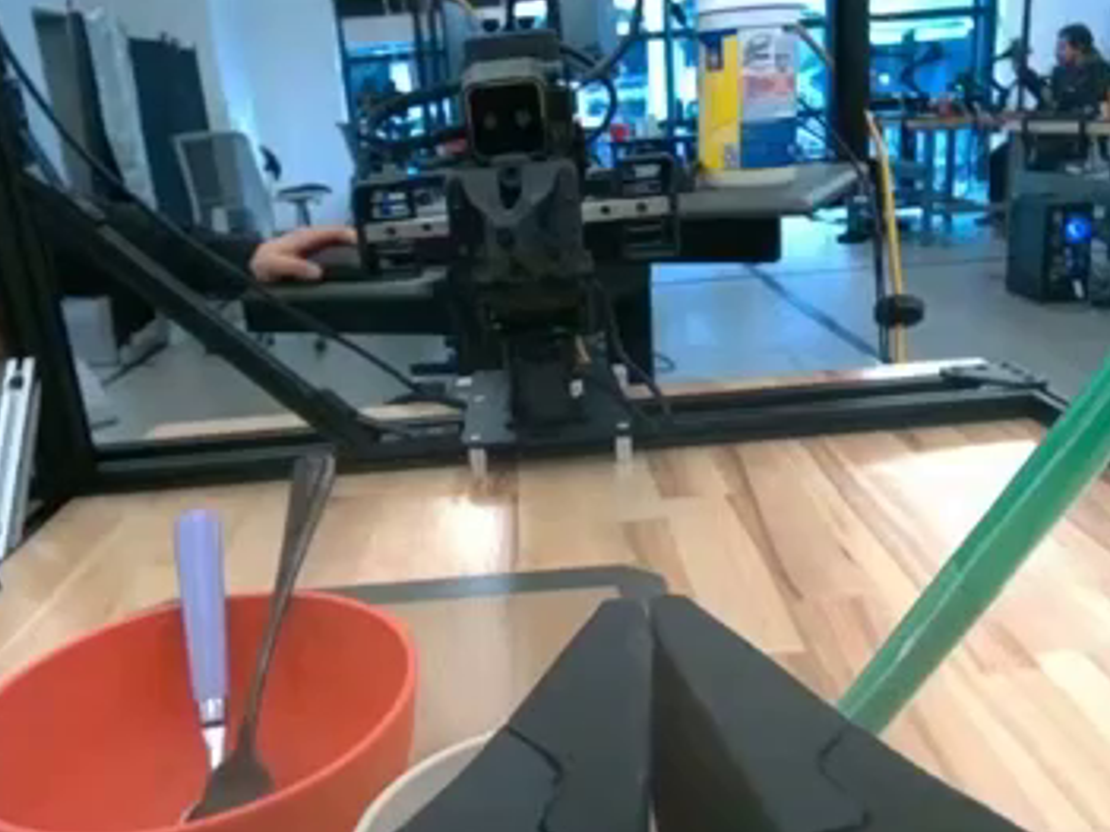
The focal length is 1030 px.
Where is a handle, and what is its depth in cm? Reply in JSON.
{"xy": [197, 615], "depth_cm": 39.1}
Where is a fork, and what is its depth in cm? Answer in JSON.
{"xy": [270, 634], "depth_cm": 39.1}
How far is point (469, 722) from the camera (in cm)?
44.1
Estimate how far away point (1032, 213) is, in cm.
461.5
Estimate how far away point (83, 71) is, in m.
5.266
